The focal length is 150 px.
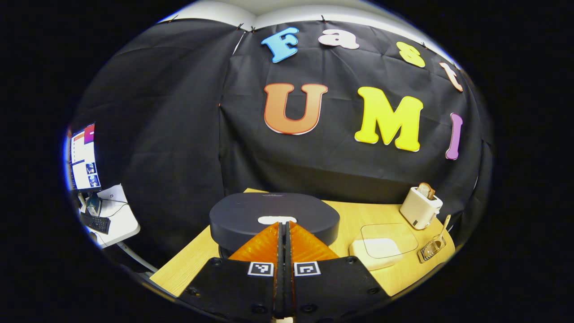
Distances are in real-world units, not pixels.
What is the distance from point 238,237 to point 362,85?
0.69 metres

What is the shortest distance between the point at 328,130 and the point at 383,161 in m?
0.29

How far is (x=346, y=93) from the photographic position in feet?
1.68

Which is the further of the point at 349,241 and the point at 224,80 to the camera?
the point at 224,80

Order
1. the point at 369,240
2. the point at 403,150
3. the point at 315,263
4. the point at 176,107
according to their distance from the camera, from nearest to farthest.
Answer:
the point at 315,263 < the point at 369,240 < the point at 403,150 < the point at 176,107

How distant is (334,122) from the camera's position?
562 millimetres

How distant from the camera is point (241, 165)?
757 millimetres

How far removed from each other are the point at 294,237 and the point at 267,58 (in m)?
0.90

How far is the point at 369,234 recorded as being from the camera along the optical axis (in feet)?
1.25

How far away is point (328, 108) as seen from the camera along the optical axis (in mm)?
559

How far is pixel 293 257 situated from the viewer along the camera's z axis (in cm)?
7.6

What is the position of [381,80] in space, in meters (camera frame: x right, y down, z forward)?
(0.421, -0.419, 0.419)

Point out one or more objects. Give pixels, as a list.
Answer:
- wooden spoon (445, 224)

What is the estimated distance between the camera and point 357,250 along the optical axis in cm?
28.7

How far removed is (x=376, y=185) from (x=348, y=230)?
0.29m

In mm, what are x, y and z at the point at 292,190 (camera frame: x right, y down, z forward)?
(30, 158, 700)

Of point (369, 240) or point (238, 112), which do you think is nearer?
point (369, 240)

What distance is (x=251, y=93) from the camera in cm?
64.8
